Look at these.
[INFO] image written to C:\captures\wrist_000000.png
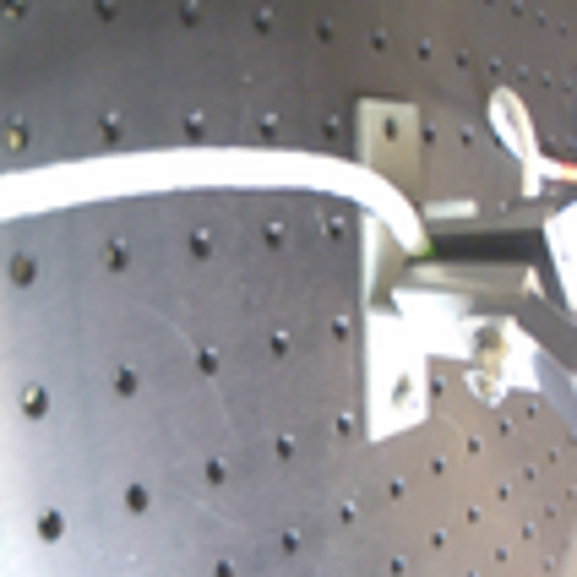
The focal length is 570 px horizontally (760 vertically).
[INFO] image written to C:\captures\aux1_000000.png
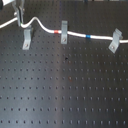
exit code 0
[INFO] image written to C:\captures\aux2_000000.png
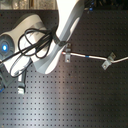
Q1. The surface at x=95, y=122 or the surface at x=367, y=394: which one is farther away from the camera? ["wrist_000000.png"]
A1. The surface at x=367, y=394.

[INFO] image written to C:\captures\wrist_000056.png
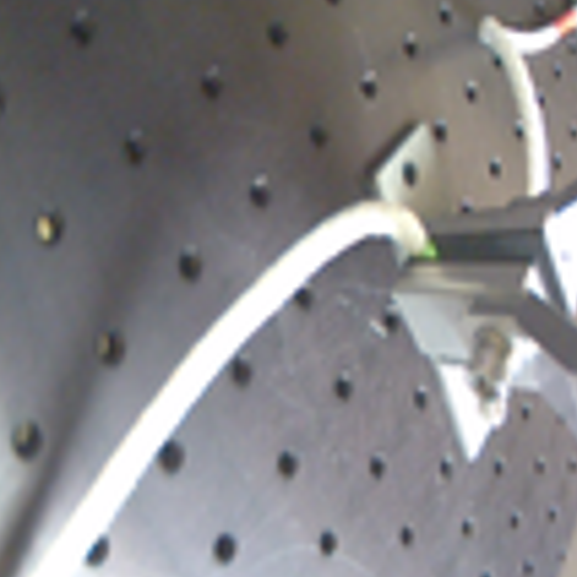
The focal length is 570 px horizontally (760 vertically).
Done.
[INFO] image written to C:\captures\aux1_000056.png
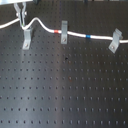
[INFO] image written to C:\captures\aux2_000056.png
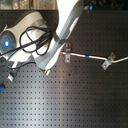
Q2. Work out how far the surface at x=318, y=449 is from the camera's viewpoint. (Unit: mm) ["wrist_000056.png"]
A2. Around 156 millimeters.

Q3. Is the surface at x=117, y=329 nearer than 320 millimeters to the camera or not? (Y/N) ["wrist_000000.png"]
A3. Y.

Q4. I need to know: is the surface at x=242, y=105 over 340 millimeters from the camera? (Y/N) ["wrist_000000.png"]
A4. N.

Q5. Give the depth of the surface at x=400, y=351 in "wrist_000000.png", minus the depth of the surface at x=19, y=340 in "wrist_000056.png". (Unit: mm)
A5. 88 millimeters.

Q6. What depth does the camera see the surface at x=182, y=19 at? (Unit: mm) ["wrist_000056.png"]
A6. Around 133 millimeters.

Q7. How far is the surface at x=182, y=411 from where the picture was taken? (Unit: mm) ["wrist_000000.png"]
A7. Around 151 millimeters.

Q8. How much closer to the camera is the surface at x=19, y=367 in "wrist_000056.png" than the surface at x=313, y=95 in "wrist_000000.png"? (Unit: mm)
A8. 65 millimeters.

